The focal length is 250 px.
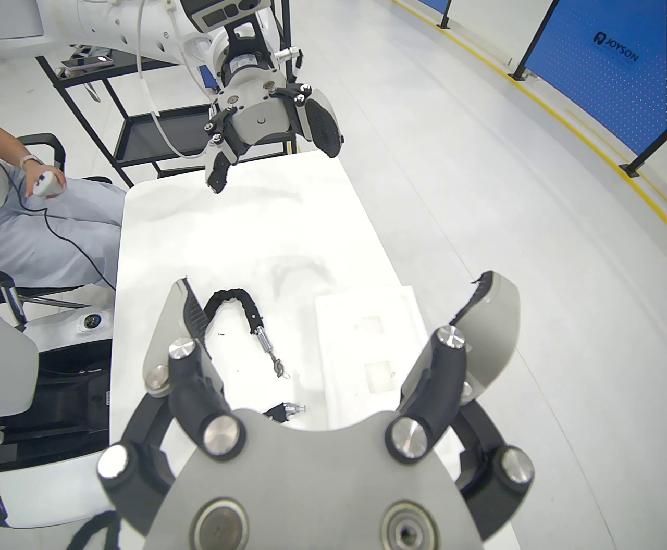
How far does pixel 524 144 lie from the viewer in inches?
68.02

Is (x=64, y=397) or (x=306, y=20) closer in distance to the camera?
(x=64, y=397)

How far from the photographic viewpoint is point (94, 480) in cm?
55.1

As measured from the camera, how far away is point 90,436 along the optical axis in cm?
65.3

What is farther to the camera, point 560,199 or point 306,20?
point 306,20

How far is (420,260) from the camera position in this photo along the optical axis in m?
1.248

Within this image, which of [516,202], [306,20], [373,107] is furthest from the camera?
[306,20]

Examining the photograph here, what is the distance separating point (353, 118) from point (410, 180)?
688 millimetres

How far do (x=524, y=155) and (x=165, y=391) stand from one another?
7.609 ft

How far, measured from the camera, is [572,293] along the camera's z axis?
1.195 metres

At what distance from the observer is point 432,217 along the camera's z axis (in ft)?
4.512

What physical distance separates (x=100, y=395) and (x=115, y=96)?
121.4 centimetres

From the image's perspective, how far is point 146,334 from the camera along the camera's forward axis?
0.480 meters

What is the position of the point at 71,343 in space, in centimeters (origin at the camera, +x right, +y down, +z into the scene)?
(-74.5, 22.9, 69.2)

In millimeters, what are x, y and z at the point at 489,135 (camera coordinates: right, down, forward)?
(1223, -968, 1758)

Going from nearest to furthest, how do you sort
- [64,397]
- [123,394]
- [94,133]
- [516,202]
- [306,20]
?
[123,394] < [64,397] < [94,133] < [516,202] < [306,20]

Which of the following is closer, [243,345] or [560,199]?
[243,345]

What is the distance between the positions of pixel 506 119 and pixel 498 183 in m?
0.809

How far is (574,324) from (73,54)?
7.740 ft

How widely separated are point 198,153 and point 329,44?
2.238 meters

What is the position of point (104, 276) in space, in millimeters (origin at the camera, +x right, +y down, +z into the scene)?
(-641, 32, 706)

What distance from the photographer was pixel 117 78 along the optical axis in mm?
2009

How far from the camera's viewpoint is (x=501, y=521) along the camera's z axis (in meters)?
0.052
